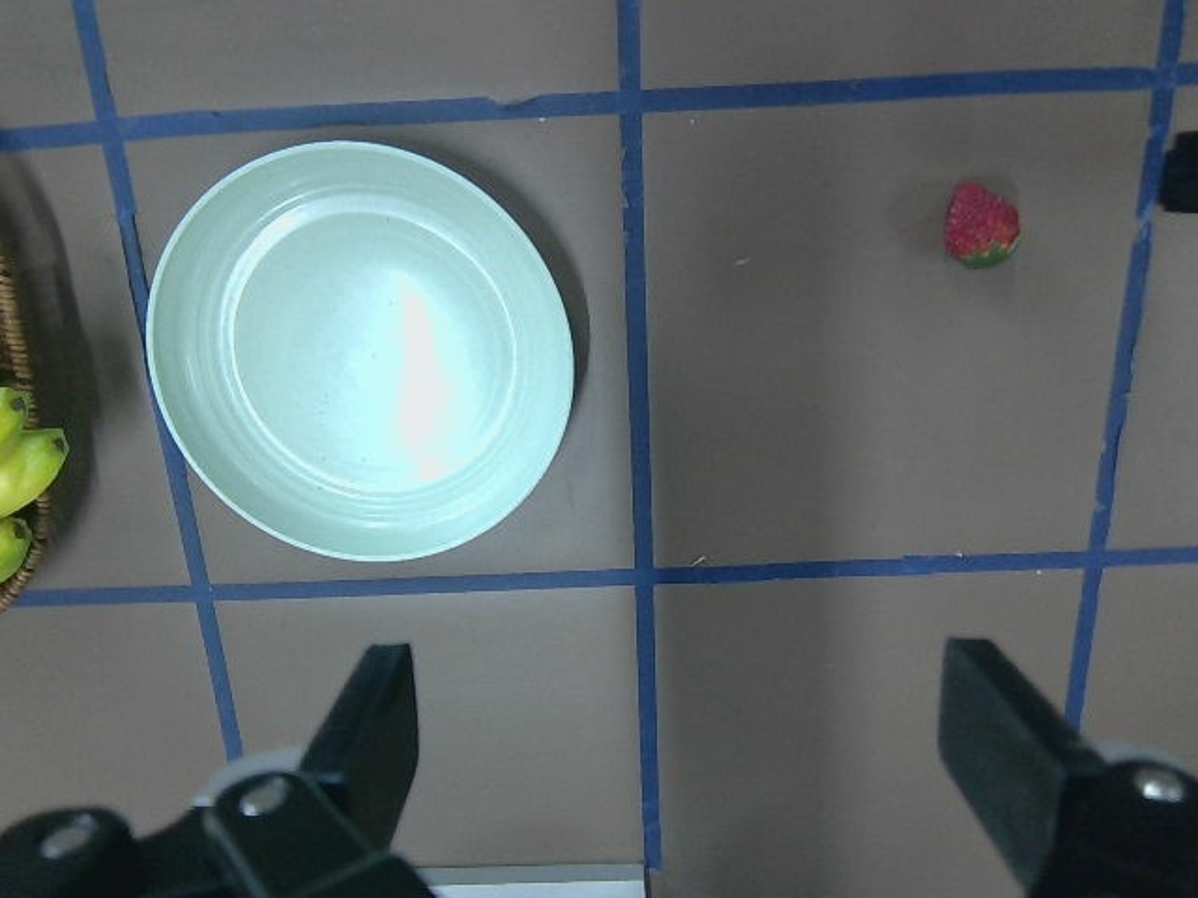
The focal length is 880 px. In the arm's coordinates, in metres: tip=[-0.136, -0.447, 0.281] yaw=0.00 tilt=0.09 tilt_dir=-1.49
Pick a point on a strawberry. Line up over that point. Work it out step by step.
Strawberry: at (983, 223)
Going straight down, the gripper lands at: (645, 356)
Error right in the picture ≈ 0.149 m
Error up in the picture ≈ 0.062 m
Picture right, in the arm's axes = (cos(yaw), sin(yaw)) = (cos(0.00), sin(0.00)) = (1.000, 0.000)
Picture up, in the arm's axes = (-sin(yaw), cos(yaw)) = (0.000, 1.000)
Move = error right × picture right + error up × picture up = 0.149 × (1.000, 0.000) + 0.062 × (0.000, 1.000) = (0.149, 0.062) m
New position = tip + move = (-0.136, -0.447) + (0.149, 0.062) = (0.013, -0.385) m
Length of the move = √(0.149² + 0.062²) = 0.161 m
Lined up before moving (within 0.02 m)? 0.161 ≥ 0.02, so no
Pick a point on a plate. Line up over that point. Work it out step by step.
Plate: at (360, 354)
Going straight down, the gripper lands at: (645, 356)
Error right in the picture ≈ -0.138 m
Error up in the picture ≈ 0.006 m
Picture right, in the arm's axes = (cos(yaw), sin(yaw)) = (cos(0.00), sin(0.00)) = (1.000, 0.000)
Picture up, in the arm's axes = (-sin(yaw), cos(yaw)) = (0.000, 1.000)
Move = error right × picture right + error up × picture up = -0.138 × (1.000, 0.000) + 0.006 × (0.000, 1.000) = (-0.138, 0.006) m
New position = tip + move = (-0.136, -0.447) + (-0.138, 0.006) = (-0.274, -0.441) m
Length of the move = √((-0.138)² + 0.006²) = 0.138 m
Lined up before moving (within 0.02 m)? 0.138 ≥ 0.02, so no
